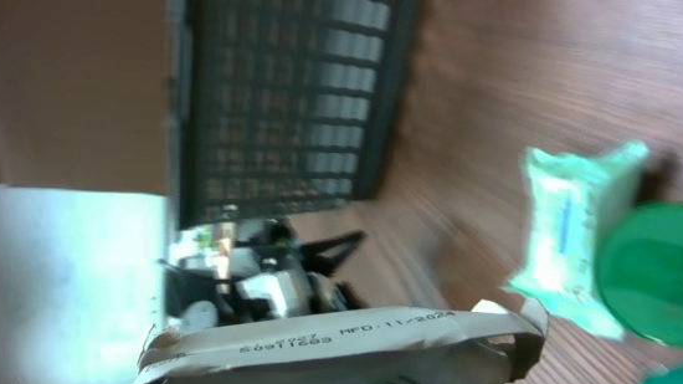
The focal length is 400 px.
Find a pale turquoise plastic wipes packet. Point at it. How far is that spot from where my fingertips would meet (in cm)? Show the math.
Where the fingertips would meet: pixel (314, 370), depth ≈ 9.5 cm
Pale turquoise plastic wipes packet: pixel (583, 187), depth ≈ 25.9 cm
Forward = object depth − fingertip depth = 25.9 − 9.5 = 16.4 cm
Right of the fingertips ≈ 17.4 cm
Down from the fingertips ≈ -5.8 cm
Distance = √(forward² + right² + down²) = √(16.4² + 17.4² + (-5.8)²) = 24.6 cm
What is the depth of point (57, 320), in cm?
169.8
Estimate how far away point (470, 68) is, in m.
0.404
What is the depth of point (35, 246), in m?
1.537
